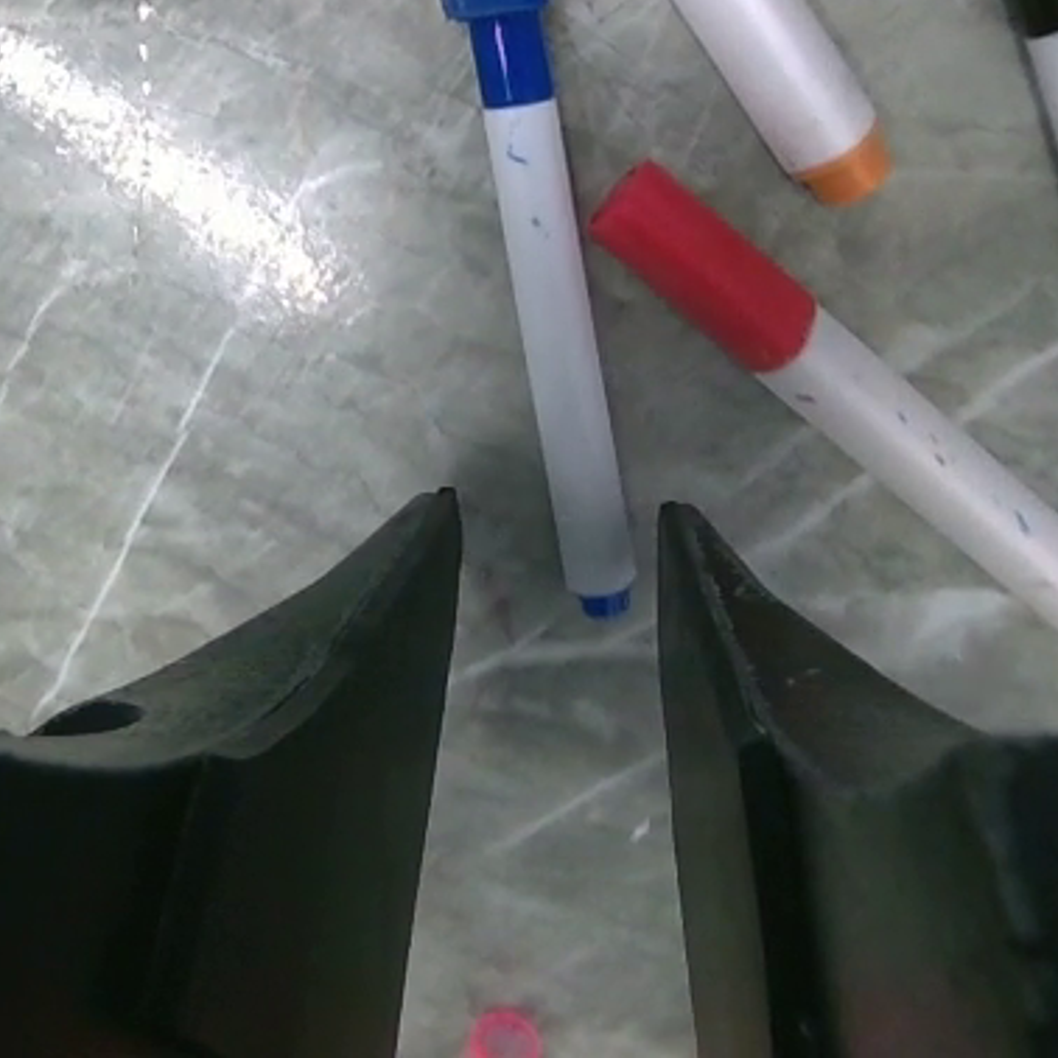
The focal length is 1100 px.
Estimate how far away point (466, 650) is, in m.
0.164
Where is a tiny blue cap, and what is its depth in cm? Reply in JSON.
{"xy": [600, 608], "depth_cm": 15.6}
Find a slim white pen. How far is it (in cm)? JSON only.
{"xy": [650, 225], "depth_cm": 13.7}
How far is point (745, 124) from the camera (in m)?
0.141
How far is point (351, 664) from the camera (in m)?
0.090
